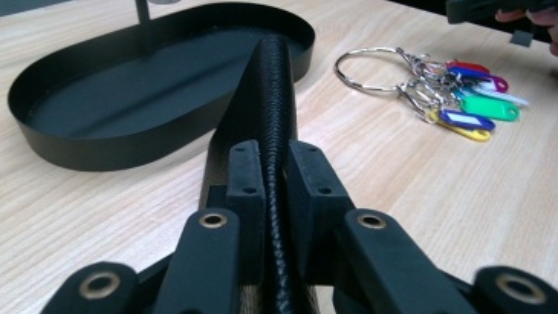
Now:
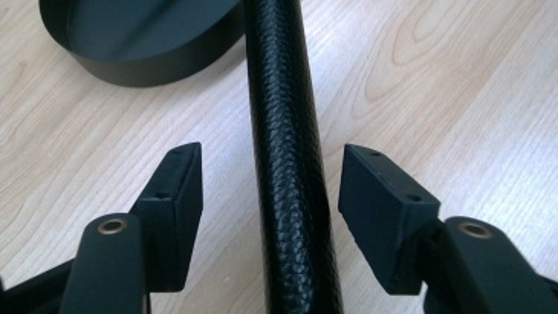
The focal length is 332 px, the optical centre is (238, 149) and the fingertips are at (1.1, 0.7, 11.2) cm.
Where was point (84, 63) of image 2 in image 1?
[33, 141]
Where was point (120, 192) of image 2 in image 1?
[12, 266]
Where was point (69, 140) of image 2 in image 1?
out of view
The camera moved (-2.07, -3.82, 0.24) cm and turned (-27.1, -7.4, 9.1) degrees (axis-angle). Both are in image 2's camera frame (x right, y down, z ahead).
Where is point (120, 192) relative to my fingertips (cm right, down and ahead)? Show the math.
Same point in image 1: (12, 266)
Lens distortion: small
With the camera's turn undone = (12, 266) rotated by (27.1, 7.4, -9.1) degrees = (89, 129)
Parallax in y = 129 − 192 = -63 px
Pixels from centre = 129 − 149 = -20 px
Depth = (focal length × move down − pixels from centre × move ahead) / parallax = (332 × (-3.82) − (-20) × 0.24) / (-63) = (-1268.24 − (-4.8)) / (-63) = -1263.44 / (-63) = 20.1 cm
Right of the camera = (x − centre x) × depth / focal length = (120 − 238) × 20.1 / 332 = -7.1 cm
Down from the camera = (y − centre y) × depth / focal length = (192 − 149) × 20.1 / 332 = 2.6 cm
Offset = (right, down, depth) − fingertips = (-7.1, 2.6, 20.1) − (1.1, 0.7, 11.2) = (-8.2, 1.9, 8.9) cm
Between the fingers? no
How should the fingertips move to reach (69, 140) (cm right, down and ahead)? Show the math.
Same point in image 1: out of view, so can't triangulate
Depth ≈ 22.1 cm
Right of the camera = (x − centre x) × depth / focal length = (69 − 238) × 22.1 / 332 = -11.2 cm
Down from the camera = (y − centre y) × depth / focal length = (140 − 149) × 22.1 / 332 = -0.6 cm
Offset = (right, down, depth) − fingertips = (-11.2, -0.6, 22.1) − (1.1, 0.7, 11.2) = (-12.3, -1.3, 10.9) cm
Between the fingers? no
